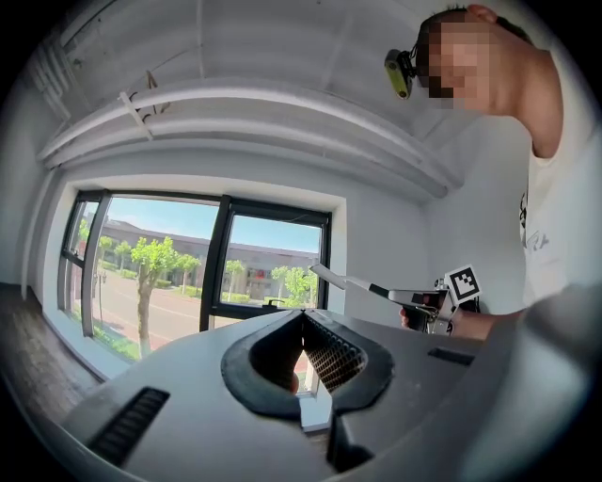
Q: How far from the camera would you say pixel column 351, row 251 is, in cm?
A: 95.1 cm
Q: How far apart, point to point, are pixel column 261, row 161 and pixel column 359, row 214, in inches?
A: 33.2 in
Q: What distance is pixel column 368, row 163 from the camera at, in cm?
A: 93.7 cm
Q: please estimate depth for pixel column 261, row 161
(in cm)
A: 95.2 cm
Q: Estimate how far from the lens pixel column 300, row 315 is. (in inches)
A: 3.9 in
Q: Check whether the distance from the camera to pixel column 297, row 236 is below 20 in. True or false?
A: false
